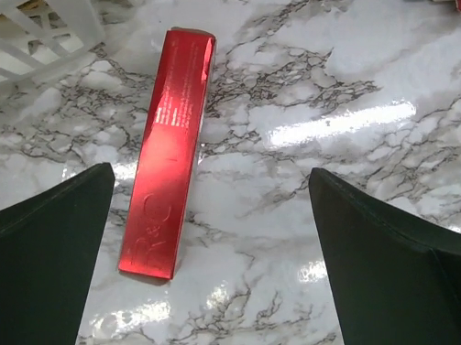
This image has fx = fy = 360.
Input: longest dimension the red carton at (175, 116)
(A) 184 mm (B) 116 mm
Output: (A)
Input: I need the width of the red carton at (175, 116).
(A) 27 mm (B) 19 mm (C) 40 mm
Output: (C)
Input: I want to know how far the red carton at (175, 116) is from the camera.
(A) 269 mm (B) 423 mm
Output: (A)
